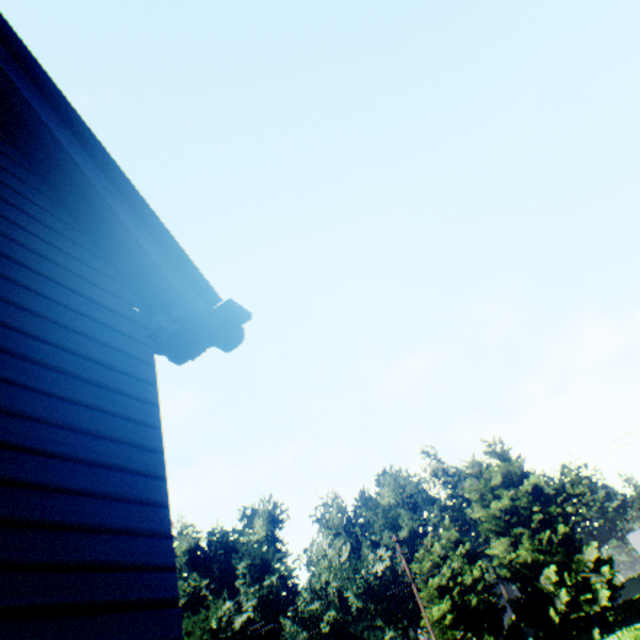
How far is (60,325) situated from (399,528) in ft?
229

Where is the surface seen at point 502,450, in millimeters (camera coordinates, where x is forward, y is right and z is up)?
(67515, 26541, -18620)

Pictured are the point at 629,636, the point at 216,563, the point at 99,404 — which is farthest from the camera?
the point at 216,563

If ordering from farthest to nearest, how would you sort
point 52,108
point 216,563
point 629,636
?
1. point 216,563
2. point 629,636
3. point 52,108

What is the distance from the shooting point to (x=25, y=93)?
3059mm

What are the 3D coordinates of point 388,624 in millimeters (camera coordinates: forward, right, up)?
(60267, 8655, -37704)

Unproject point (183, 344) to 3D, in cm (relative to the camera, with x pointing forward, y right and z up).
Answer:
(366, -105, -18)

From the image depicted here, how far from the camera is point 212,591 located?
4909 cm

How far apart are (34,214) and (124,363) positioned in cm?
118

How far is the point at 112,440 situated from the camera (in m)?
2.70

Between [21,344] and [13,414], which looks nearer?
[13,414]

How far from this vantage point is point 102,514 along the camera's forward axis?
240cm

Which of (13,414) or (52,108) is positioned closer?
(13,414)

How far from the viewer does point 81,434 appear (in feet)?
8.35

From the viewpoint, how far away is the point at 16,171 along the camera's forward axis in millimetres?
3232

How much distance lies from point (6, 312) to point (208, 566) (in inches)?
2006

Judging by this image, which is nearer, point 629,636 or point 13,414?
point 13,414

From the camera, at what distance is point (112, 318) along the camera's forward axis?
10.7 feet

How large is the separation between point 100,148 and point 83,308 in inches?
47.2

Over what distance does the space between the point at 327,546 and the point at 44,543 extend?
76979 mm

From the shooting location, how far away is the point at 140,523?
101 inches

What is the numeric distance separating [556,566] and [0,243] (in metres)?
70.0

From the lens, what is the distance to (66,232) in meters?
3.34
